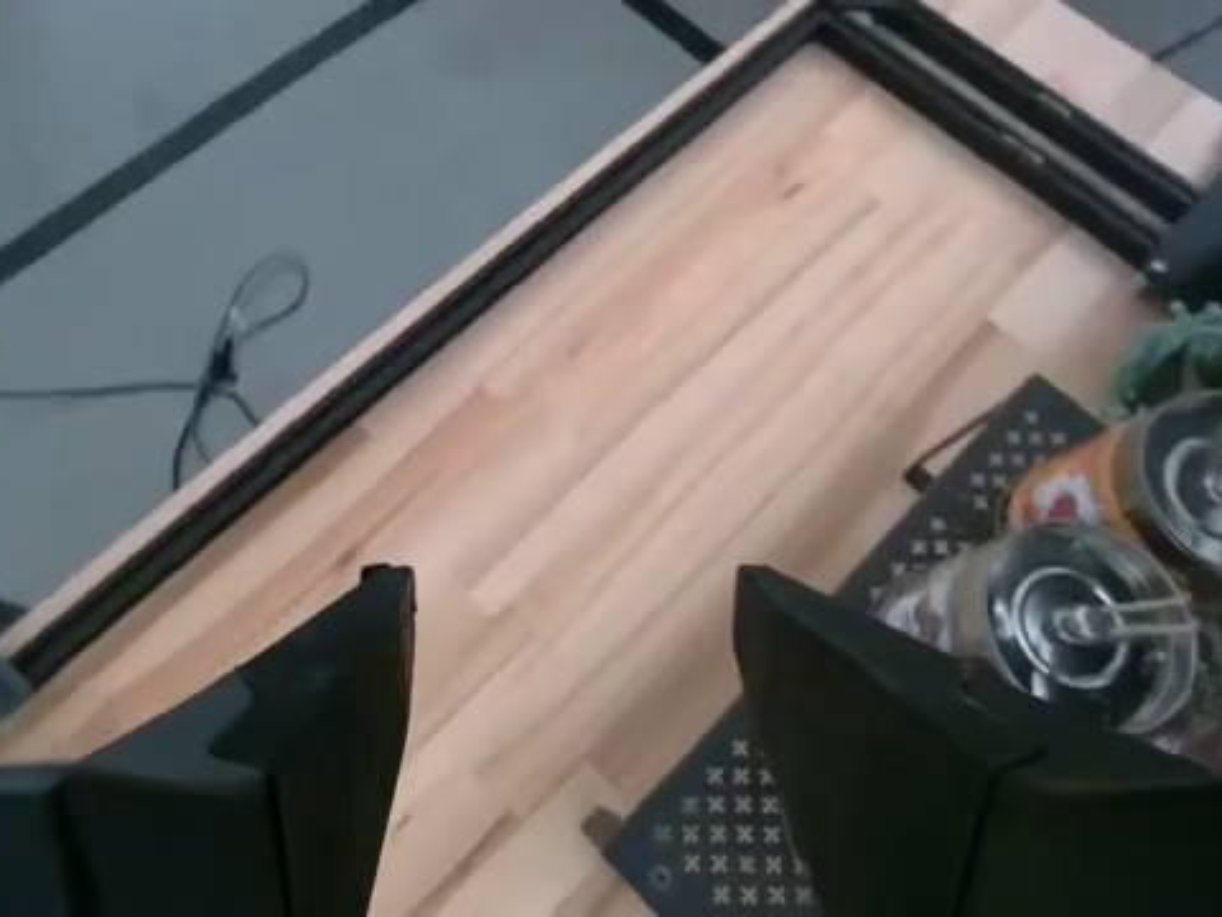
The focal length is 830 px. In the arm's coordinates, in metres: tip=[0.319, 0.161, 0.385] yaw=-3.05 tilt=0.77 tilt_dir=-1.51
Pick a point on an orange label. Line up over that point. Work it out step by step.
Orange label: pixel (1067, 487)
Where the gripper would land: (505, 784)
Error right in the image ≈ 0.225 m
Error up in the image ≈ 0.103 m
Image right, in the arm's axes = (cos(yaw), sin(yaw)) = (cos(-3.05), sin(-3.05)) = (-0.996, -0.091)
Image up, in the arm's axes = (-sin(yaw), cos(yaw)) = (0.091, -0.996)
Move = error right · image right + error up · image up = 0.225 · (-0.996, -0.091) + 0.103 · (0.091, -0.996) = (-0.215, -0.123) m
Goal = tip + move = (0.319, 0.161) + (-0.215, -0.123) = (0.104, 0.038) m
Length of the move = √((-0.215)² + (-0.123)²) = 0.248 m
Lined up to begin with (within 0.02 m)? 0.248 ≥ 0.02, so no
